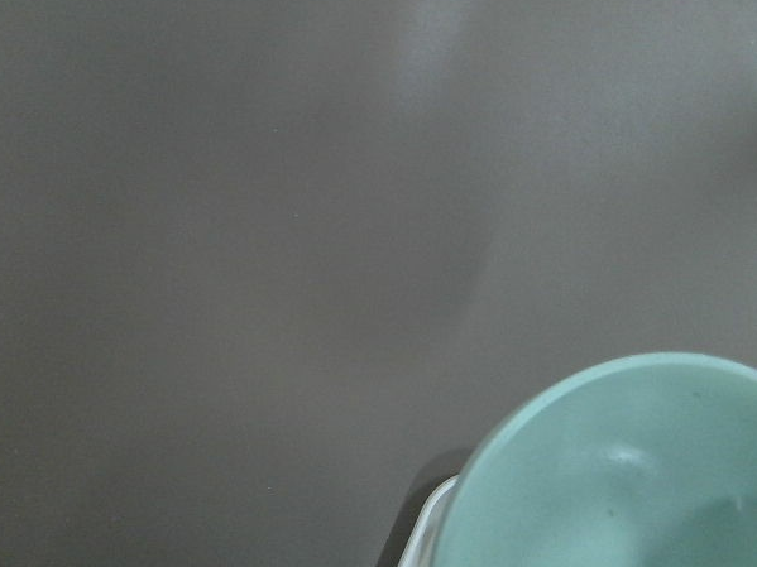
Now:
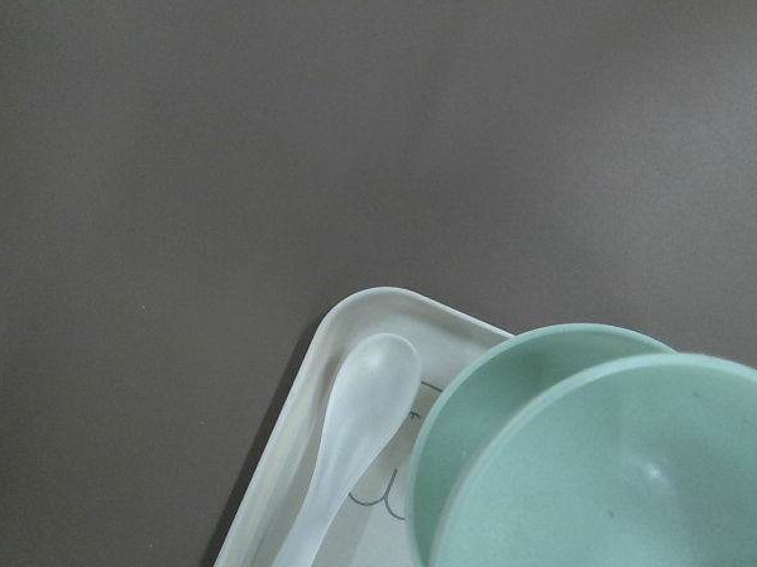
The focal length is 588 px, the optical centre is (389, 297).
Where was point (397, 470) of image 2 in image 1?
out of view
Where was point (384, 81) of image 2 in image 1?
[475, 286]
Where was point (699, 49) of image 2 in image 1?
[710, 263]
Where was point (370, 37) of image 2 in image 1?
[464, 247]
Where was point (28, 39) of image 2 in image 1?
[165, 240]
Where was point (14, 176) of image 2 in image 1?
[152, 370]
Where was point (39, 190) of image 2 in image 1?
[176, 383]
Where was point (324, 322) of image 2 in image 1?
[430, 502]
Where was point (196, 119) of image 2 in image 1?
[318, 318]
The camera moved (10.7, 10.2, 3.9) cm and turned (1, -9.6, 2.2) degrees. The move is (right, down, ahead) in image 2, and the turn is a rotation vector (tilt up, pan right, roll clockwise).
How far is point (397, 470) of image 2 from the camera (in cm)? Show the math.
In image 1: out of view, so can't triangulate
Depth ≈ 27.2 cm
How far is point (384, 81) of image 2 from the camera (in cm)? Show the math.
In image 1: (475, 286)
Lens distortion: small
Without the rotation = (475, 286) rotated by (-1, 9.6, -2.2) degrees = (579, 291)
Shift in y = 291 - 81 = 210 px
Pixels from centre = 291 - 297 = -6 px
Depth = (focal length · move down - pixels from centre · move ahead) / shift = (588 · 10.2 - (-6) · 3.9) / 210 = (5997.6 - (-23.4)) / 210 = 6021 / 210 = 28.7 cm
